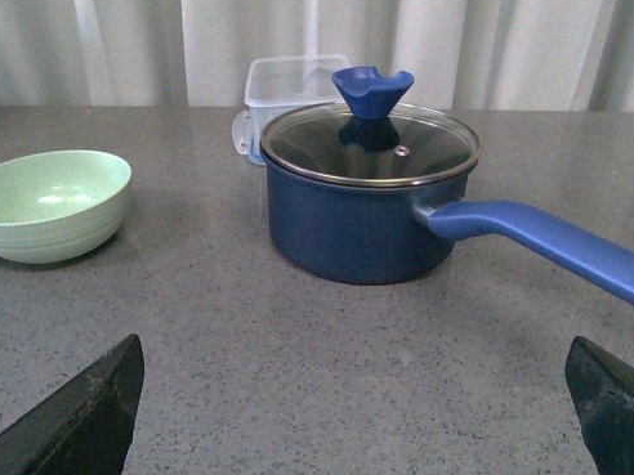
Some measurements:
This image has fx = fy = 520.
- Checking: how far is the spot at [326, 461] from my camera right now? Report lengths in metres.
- 0.265 metres
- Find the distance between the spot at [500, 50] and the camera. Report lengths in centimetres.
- 75.2 centimetres
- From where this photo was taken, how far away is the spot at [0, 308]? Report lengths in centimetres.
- 36.3 centimetres
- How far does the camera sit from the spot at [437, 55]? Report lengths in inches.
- 28.8 inches
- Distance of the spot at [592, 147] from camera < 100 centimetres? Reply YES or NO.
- YES
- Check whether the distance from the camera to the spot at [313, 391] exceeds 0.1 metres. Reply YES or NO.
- YES
